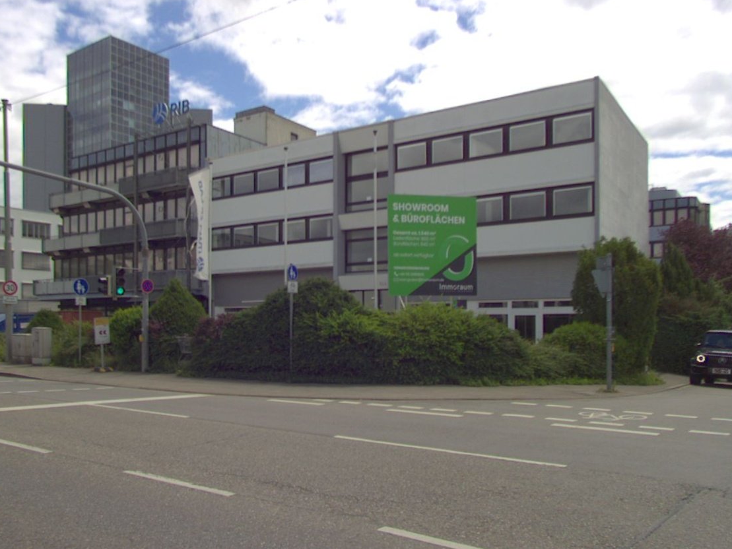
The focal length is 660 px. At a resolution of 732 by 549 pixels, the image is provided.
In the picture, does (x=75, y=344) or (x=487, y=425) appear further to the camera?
(x=75, y=344)

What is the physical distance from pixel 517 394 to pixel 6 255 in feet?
235

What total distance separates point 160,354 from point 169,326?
2.92 feet

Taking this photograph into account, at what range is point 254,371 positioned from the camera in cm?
1755

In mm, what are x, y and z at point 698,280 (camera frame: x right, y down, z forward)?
(15605, 384, 33703)

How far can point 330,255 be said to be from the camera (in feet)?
135

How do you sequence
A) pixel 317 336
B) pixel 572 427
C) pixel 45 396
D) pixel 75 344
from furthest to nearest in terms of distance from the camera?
pixel 75 344
pixel 317 336
pixel 45 396
pixel 572 427

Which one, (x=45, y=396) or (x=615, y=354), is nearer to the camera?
(x=45, y=396)

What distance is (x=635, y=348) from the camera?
21.6 meters

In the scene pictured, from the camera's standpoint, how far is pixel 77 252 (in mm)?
51891

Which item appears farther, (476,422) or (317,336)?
(317,336)

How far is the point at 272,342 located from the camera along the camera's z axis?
689 inches

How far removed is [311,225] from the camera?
4222 centimetres

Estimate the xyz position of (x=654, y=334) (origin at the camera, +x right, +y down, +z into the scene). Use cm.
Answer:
(918, 192, 2255)

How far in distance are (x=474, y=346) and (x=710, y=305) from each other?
2137cm

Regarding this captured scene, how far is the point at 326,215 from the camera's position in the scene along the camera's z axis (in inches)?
1628

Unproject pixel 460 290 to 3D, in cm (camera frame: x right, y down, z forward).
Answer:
(290, 49, 2122)

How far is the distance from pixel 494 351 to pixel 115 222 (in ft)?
137

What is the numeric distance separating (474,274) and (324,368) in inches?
267

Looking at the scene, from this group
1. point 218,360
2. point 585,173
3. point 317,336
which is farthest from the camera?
point 585,173

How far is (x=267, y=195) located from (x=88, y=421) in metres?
34.3

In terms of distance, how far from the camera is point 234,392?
16.3 m

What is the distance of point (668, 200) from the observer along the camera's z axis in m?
84.1
